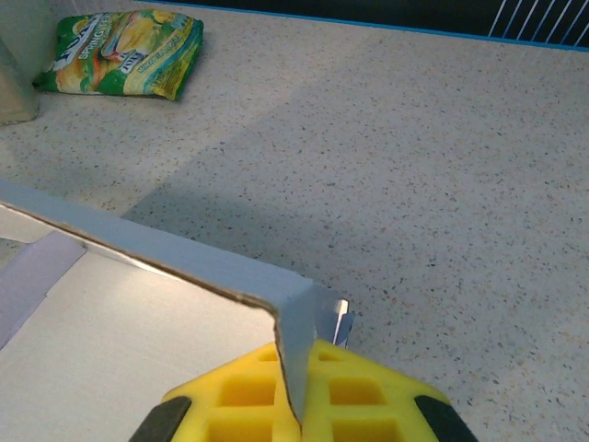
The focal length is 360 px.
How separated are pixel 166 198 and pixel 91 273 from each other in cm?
7.8

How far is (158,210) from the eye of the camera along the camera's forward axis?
0.284 m

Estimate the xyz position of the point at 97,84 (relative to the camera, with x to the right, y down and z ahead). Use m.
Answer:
(-0.195, -0.138, 0.350)

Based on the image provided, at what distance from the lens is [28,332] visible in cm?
23.4

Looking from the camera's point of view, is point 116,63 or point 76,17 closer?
point 116,63

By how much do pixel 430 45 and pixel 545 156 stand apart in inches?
8.01

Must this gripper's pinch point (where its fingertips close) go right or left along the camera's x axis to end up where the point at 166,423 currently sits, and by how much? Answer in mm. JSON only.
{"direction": "left", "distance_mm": 22}

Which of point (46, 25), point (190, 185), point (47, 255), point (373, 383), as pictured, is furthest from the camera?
point (46, 25)

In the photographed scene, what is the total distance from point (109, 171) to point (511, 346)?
0.332m

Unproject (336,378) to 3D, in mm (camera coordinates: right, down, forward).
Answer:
(8, 30, 71)

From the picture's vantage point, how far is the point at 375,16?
0.494 m

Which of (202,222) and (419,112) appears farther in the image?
(419,112)

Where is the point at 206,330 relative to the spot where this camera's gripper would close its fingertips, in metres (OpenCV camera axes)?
(-0.057, 0.031, 0.132)

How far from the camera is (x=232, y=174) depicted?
0.308 m

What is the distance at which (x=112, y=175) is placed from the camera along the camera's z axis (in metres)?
0.305

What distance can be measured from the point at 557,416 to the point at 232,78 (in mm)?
394

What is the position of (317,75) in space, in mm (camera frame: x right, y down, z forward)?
(24, -166, 398)

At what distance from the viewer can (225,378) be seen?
0.071 m

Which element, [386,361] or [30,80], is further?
[30,80]

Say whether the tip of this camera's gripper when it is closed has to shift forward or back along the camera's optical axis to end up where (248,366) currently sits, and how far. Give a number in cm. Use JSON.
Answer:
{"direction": "back", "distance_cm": 1.8}

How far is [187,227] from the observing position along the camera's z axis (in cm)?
27.6

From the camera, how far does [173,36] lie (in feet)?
1.216

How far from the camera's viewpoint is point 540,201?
0.299 metres

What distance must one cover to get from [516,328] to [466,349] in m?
0.040

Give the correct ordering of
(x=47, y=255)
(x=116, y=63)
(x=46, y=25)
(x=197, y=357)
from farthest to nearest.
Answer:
(x=46, y=25), (x=116, y=63), (x=47, y=255), (x=197, y=357)

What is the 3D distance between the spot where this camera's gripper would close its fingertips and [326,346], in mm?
12

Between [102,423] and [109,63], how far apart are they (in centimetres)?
31.5
